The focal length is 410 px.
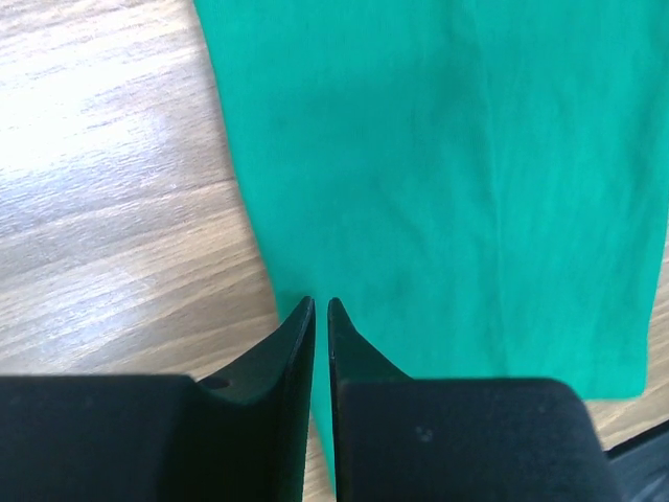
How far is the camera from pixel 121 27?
0.133 metres

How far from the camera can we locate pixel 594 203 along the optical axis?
8.01 inches

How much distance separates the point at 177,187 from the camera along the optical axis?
15.0 centimetres

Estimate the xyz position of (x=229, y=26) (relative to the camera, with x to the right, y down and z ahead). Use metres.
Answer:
(-0.037, -0.078, 0.139)

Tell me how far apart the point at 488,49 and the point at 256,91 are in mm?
95

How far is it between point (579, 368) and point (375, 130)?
185 millimetres

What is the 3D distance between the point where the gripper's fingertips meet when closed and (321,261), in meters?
0.023

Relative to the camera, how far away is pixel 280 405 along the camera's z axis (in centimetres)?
7.7

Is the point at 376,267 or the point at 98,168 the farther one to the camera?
the point at 376,267

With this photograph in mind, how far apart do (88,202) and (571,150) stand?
0.665ft

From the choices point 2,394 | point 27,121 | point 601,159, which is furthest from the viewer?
point 601,159

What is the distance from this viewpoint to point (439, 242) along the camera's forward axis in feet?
0.590

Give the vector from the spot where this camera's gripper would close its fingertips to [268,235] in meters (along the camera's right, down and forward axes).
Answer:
(-0.021, -0.027, 0.010)

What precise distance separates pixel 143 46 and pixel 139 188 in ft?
0.156

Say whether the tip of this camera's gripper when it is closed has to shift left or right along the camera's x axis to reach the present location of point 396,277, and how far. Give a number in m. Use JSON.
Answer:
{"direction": "right", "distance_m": 0.032}

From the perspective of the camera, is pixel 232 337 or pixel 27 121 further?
pixel 232 337

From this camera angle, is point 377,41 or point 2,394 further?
point 377,41

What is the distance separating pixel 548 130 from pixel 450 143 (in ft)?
0.164

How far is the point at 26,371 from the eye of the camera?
0.502ft

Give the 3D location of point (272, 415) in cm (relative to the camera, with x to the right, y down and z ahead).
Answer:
(-1.1, 2.7, 6.8)

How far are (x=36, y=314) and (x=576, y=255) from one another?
244 millimetres

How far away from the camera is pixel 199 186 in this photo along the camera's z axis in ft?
0.500

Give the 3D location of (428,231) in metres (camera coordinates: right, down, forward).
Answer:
(0.039, -0.010, 0.176)

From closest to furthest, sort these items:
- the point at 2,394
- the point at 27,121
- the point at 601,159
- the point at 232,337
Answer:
the point at 2,394, the point at 27,121, the point at 232,337, the point at 601,159

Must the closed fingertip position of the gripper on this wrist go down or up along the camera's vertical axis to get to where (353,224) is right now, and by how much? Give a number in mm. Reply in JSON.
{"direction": "up", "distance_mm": 31}

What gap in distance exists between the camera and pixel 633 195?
208 millimetres

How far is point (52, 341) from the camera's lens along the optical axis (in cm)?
15.3
